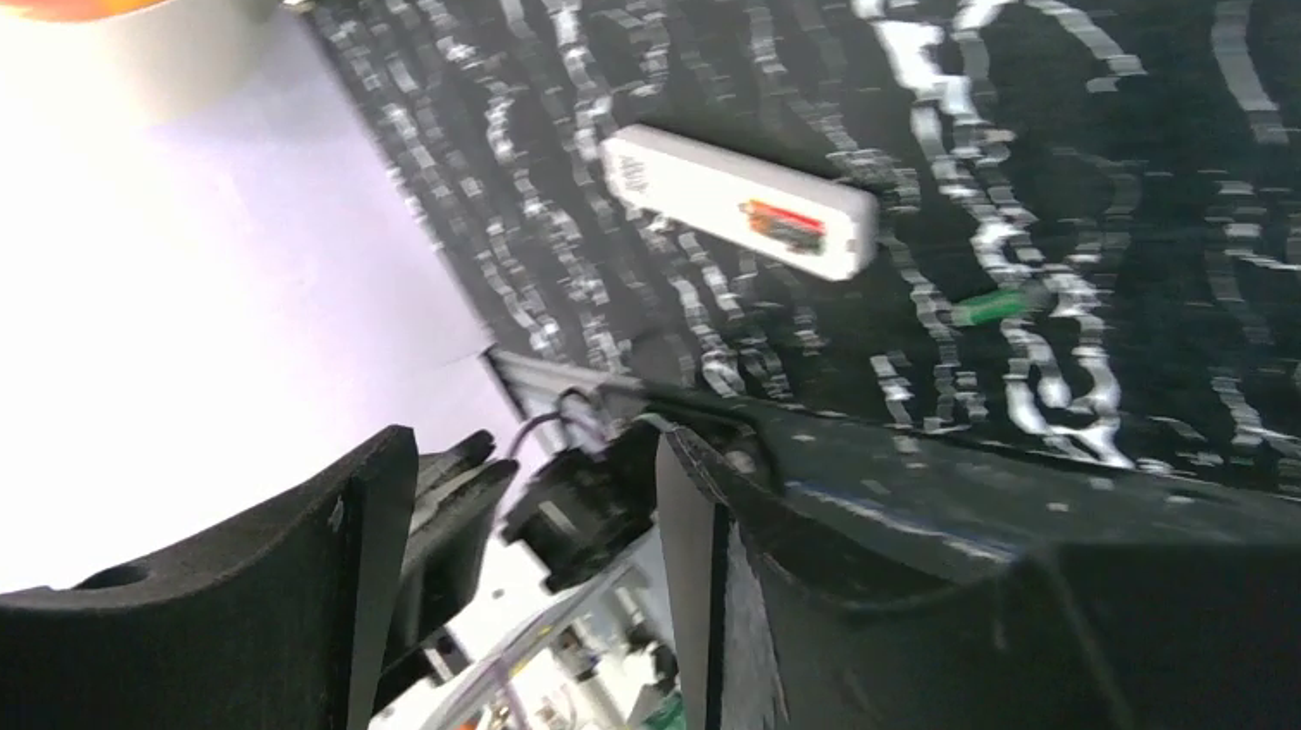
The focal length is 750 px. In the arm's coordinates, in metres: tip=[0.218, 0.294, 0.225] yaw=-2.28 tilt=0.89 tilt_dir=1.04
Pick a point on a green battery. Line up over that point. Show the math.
Green battery: at (1003, 303)
Going straight down, the gripper lands at: (1074, 40)
Offset right in the picture ≈ 0.032 m (measured in the arm's xy plane; from this camera angle, the point appears left of the landing spot)
Offset up in the picture ≈ -0.100 m
Picture right, in the arm's axes = (cos(yaw), sin(yaw)) = (cos(-2.28), sin(-2.28)) = (-0.651, -0.759)
Picture up, in the arm's axes = (-sin(yaw), cos(yaw)) = (0.759, -0.651)
Move = offset right × picture right + offset up × picture up = 0.032 × (-0.651, -0.759) + (-0.100) × (0.759, -0.651) = (-0.097, 0.041) m
Goal = tip + move = (0.218, 0.294) + (-0.097, 0.041) = (0.121, 0.335) m
Length of the move = √((-0.097)² + 0.041²) = 0.105 m
Lined up before the move (within 0.02 m)? 0.105 ≥ 0.02, so no
